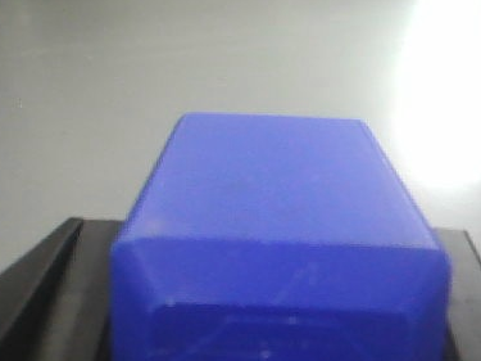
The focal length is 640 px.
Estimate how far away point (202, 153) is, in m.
0.11
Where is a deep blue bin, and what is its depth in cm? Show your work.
Position in the image: (281, 269)
Edge pixels: (112, 290), (447, 290)
Span in the image = 447 - 112 = 335 px
Physical span ≈ 4.2 cm
Depth = focal length * physical span / span in the image = 640 * 4.2 / 335 = 8.0 cm
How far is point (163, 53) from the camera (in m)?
2.54
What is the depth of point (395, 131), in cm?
195.4
